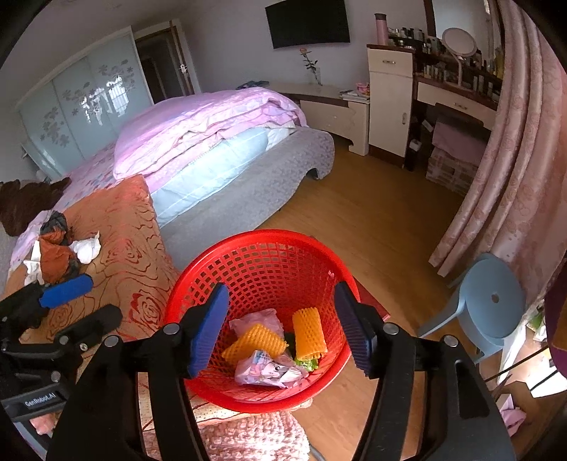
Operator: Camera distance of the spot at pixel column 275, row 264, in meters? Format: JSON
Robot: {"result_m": 0.298}
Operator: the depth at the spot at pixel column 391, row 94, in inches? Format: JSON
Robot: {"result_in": 37.9}
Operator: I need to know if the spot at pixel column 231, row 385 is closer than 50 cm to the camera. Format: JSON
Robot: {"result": true}
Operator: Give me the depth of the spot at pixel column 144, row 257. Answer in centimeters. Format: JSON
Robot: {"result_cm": 26.2}
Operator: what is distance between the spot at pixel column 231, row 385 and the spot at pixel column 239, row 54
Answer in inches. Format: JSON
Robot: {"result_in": 126.9}
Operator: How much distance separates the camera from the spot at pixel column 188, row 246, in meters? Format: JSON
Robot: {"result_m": 0.829}
